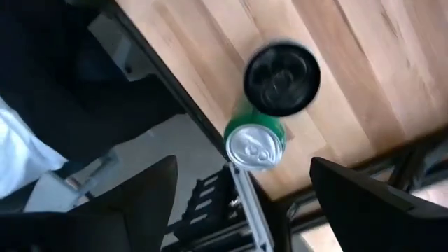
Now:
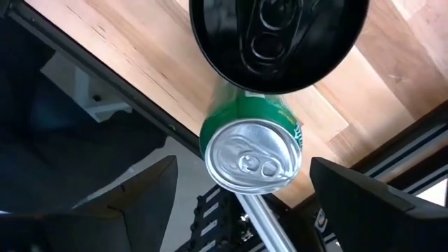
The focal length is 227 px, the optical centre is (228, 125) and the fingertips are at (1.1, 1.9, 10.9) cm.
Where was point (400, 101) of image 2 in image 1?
[366, 136]
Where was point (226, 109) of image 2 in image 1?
[245, 116]
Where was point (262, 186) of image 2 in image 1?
[256, 166]
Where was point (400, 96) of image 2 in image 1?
[367, 133]
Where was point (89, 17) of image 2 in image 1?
[165, 32]
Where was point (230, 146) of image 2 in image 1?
[242, 138]
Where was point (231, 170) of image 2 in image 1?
[239, 152]
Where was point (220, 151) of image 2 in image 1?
[236, 140]
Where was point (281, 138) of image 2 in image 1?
[272, 140]
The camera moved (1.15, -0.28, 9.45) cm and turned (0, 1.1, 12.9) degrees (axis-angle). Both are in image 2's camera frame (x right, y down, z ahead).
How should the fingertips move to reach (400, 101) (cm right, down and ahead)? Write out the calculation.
Match in image 1: (366, 136)
Lens distortion: small
Without the rotation = (366, 136) rotated by (0, -1.1, -12.9) degrees = (359, 106)
Parallax in x = 359 − 400 = -41 px
Pixels from centre = 359 − 228 = 131 px
Depth = (focal length × move right − pixels from centre × move ahead) / parallax = (227 × 1.15 − 131 × 9.45) / (-41) = (261.05 − 1237.95) / (-41) = -976.9 / (-41) = 23.8 cm
Right of the camera ≈ 18.2 cm
Down from the camera ≈ -2.6 cm
From the fingertips = (right, down, depth) − fingertips = (18.2, -2.6, 23.8) − (1.1, 1.9, 10.9) = (17.1, -4.5, 12.9) cm
Would closing now pinch that exact spot? no
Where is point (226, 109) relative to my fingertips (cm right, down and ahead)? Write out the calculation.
Match in image 1: (245, 116)
Lens distortion: small
Without the rotation = (245, 116) rotated by (0, -1.1, -12.9) degrees = (238, 113)
Parallax in x = 238 − 226 = 12 px
Pixels from centre = 238 − 228 = 10 px
Depth = (focal length × move right − pixels from centre × move ahead) / parallax = (227 × 1.15 − 10 × 9.45) / 12 = (261.05 − 94.5) / 12 = 166.55 / 12 = 13.9 cm
Right of the camera = (x − centre x) × depth / focal length = (226 − 228) × 13.9 / 227 = -0.1 cm
Down from the camera = (y − centre y) × depth / focal length = (109 − 125) × 13.9 / 227 = -1.0 cm
From the fingertips = (right, down, depth) − fingertips = (-0.1, -1.0, 13.9) − (1.1, 1.9, 10.9) = (-1.2, -2.9, 3.0) cm
Would closing now pinch that exact spot? no
